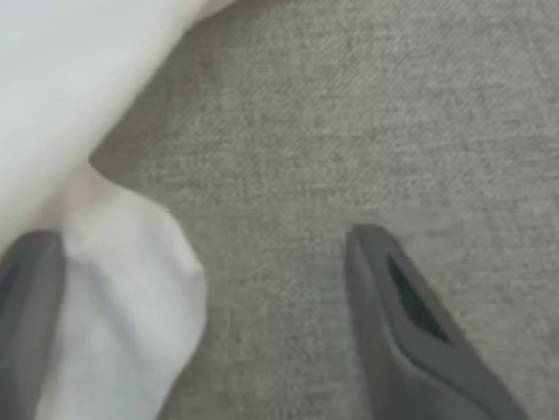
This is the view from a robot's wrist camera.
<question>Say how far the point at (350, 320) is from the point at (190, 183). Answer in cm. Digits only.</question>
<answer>3.2</answer>
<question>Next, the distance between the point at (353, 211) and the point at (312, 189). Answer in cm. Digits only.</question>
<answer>0.7</answer>
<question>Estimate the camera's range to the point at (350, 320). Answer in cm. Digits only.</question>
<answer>10.0</answer>
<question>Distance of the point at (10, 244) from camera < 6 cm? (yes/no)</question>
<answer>No.</answer>
